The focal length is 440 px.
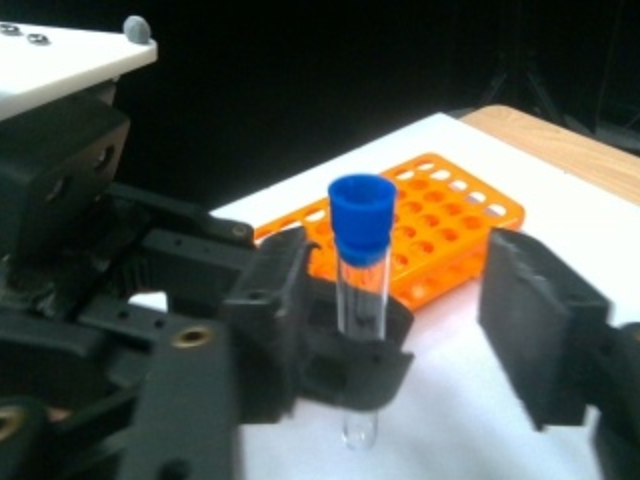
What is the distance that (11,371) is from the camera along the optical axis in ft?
0.353

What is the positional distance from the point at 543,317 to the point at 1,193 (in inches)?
4.85

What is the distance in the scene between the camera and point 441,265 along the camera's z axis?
29.9cm

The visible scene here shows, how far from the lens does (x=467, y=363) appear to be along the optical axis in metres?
0.284

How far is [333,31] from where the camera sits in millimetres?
1075

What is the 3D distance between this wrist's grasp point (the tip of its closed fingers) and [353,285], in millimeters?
11

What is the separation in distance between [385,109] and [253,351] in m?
1.303

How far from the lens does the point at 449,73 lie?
1.439 metres

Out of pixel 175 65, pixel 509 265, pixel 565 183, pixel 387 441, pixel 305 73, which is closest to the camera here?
pixel 509 265

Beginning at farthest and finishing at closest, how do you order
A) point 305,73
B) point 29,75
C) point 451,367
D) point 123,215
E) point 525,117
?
1. point 305,73
2. point 525,117
3. point 451,367
4. point 123,215
5. point 29,75

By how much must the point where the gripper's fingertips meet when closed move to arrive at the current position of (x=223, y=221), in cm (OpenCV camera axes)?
(-5.2, -1.3, 4.9)

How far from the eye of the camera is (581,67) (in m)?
1.281

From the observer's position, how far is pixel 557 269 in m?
0.080

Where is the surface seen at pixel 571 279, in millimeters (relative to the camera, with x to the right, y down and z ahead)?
(46, 7, 76)

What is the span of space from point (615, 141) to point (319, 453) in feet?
5.079

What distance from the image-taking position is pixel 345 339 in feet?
0.406

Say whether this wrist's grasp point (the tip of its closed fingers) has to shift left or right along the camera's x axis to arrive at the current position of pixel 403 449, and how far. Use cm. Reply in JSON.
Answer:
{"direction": "right", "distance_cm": 3.2}

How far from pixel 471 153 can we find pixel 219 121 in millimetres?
647

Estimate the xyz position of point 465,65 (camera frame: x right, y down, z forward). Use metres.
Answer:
(0.485, -0.584, 1.411)

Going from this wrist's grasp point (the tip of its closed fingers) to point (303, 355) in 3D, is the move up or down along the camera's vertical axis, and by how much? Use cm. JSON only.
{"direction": "down", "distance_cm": 2.5}

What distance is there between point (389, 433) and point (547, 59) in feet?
4.845

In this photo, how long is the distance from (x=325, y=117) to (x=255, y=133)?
218 mm

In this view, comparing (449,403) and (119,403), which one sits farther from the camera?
(449,403)

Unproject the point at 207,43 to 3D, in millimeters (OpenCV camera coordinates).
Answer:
(-224, -394, 886)

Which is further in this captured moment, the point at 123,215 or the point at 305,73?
the point at 305,73

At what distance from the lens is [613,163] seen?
0.438 m

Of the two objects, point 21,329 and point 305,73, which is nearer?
point 21,329
